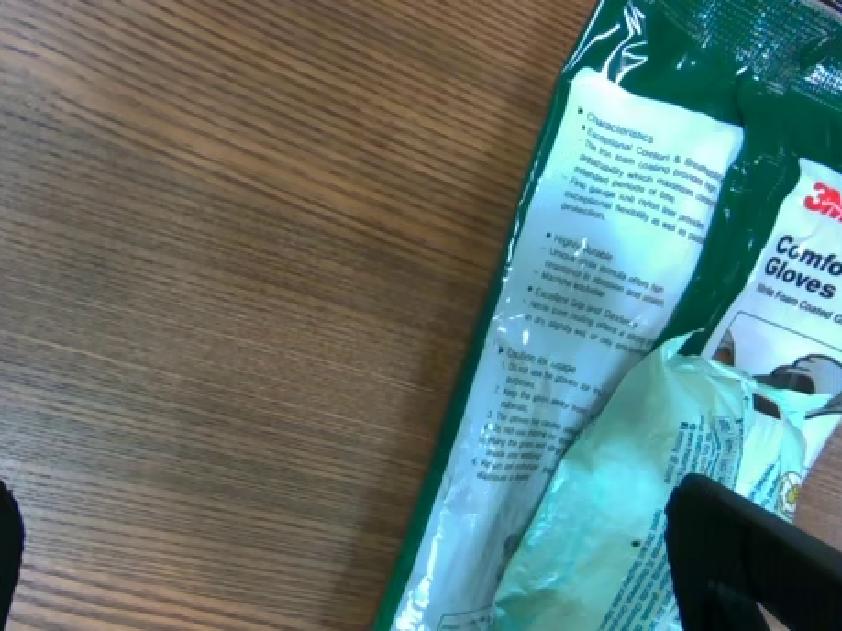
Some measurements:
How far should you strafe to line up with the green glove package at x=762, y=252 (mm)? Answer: Looks like 118 millimetres right.
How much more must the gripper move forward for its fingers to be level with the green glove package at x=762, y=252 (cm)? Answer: Something like 8.9 centimetres.
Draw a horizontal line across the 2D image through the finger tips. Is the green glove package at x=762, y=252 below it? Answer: No.
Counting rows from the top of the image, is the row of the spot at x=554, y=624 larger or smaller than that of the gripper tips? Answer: The row number is larger for the spot at x=554, y=624.
